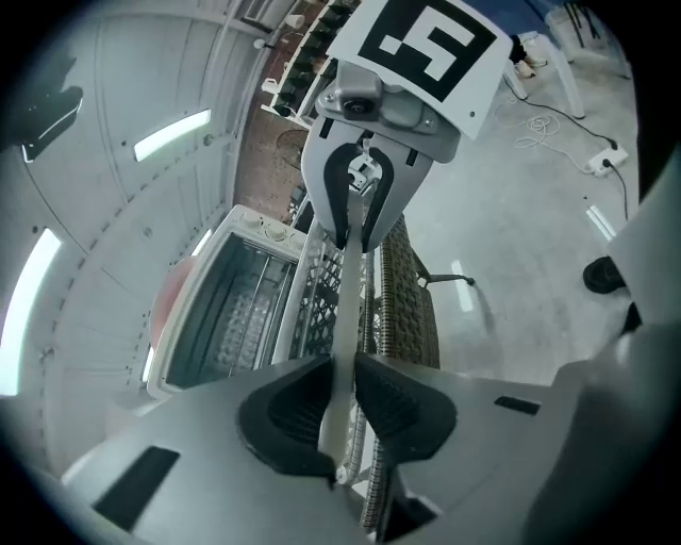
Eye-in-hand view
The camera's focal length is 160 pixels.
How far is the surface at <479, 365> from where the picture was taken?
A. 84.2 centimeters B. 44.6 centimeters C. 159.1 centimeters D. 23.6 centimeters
B. 44.6 centimeters
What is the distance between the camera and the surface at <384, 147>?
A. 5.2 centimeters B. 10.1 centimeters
B. 10.1 centimeters
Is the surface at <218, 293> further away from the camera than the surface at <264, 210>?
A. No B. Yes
A. No
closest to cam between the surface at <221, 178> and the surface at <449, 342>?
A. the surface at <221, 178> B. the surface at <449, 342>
B. the surface at <449, 342>
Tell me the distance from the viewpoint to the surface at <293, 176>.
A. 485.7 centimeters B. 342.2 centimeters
B. 342.2 centimeters
